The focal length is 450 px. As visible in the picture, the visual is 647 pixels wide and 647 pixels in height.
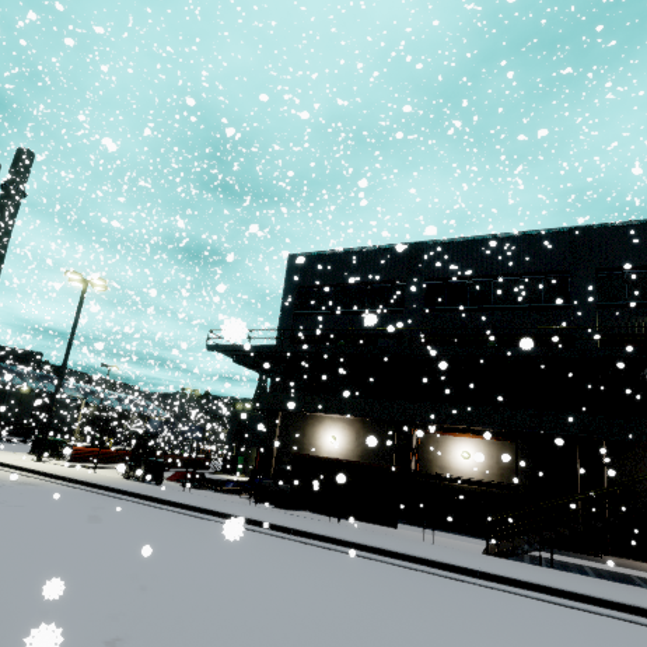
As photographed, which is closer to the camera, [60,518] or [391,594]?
[391,594]

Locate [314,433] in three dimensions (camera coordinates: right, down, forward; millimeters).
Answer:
(-678, 6429, 25737)

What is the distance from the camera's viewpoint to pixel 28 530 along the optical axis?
353 inches

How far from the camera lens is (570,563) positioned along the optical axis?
51.1ft

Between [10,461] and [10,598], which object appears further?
[10,461]

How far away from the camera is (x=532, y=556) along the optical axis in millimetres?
15849

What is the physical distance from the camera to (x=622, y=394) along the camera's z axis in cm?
2112

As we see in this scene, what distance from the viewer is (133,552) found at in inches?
339

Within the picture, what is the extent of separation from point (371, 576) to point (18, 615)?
23.2 ft

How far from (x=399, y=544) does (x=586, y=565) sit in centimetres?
730

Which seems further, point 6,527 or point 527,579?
point 527,579

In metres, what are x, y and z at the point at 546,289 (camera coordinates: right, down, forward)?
(11.05, -1.63, 23.82)

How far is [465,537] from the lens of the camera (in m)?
18.4

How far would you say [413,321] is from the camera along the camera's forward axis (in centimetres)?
2547

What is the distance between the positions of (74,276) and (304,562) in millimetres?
20376

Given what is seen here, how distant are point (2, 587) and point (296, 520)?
33.0 feet

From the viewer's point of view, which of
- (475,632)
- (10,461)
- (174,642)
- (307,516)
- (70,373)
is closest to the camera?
(174,642)

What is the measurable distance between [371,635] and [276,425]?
20.6 metres

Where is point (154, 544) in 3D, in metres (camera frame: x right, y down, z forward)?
(-3.79, 4.94, 9.54)

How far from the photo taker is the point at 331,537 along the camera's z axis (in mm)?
12500

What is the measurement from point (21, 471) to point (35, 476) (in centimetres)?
159

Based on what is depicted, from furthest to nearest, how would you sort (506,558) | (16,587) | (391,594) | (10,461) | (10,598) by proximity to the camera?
(10,461), (506,558), (391,594), (16,587), (10,598)

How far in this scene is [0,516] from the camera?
981cm
